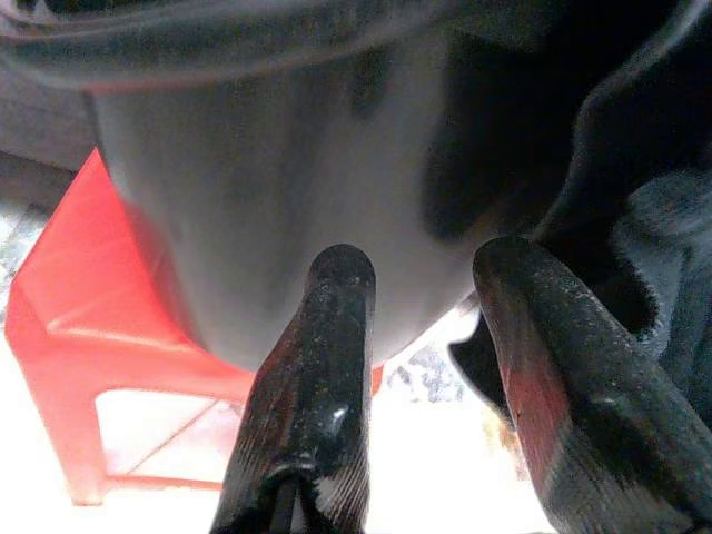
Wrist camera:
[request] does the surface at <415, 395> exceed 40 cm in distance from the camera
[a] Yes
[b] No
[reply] a
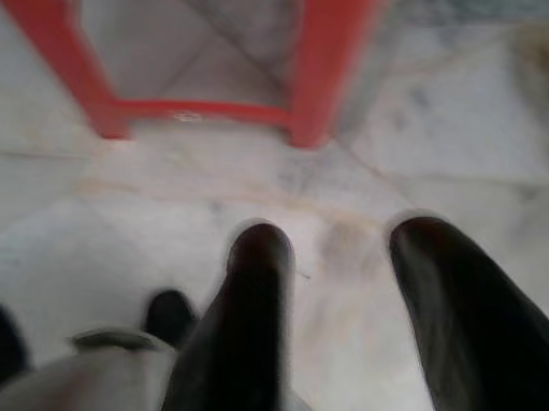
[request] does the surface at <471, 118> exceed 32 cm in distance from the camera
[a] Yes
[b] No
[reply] a
